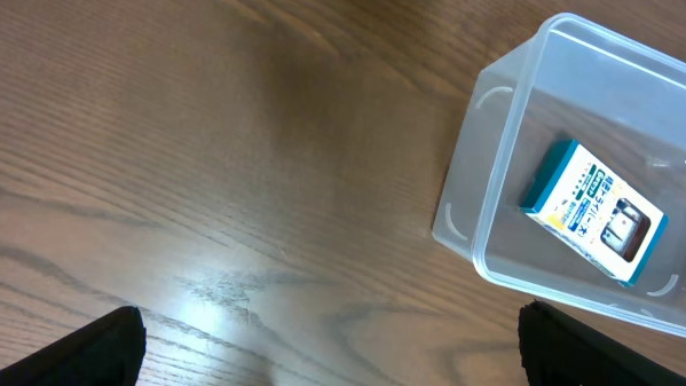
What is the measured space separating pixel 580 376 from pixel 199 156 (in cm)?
27.9

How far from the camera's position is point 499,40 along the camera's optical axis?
0.34 meters

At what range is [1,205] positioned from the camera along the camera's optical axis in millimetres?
268

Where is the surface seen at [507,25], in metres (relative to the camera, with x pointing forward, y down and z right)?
(0.337, -0.154, 0.151)

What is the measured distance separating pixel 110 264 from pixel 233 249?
0.300 feet

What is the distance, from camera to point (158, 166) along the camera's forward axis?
0.29 metres

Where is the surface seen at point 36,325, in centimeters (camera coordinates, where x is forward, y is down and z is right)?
(27.6, 9.9, -22.9)

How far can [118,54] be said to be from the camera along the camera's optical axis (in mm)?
277

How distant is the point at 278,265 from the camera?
0.31 meters

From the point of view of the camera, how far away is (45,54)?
0.27m

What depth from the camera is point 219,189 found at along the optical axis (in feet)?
0.97

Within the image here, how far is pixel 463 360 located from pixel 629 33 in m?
0.36

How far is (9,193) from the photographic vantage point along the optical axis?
26.8 centimetres

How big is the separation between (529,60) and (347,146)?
148 mm

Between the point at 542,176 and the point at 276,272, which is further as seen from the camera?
the point at 542,176

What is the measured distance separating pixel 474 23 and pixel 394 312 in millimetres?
268

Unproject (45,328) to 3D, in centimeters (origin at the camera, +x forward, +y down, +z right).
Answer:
(27.8, 10.1, -22.3)

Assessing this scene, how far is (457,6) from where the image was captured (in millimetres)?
327

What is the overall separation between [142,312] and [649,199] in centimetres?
48.9

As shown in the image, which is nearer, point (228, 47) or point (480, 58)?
point (228, 47)

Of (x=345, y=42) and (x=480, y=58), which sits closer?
(x=345, y=42)
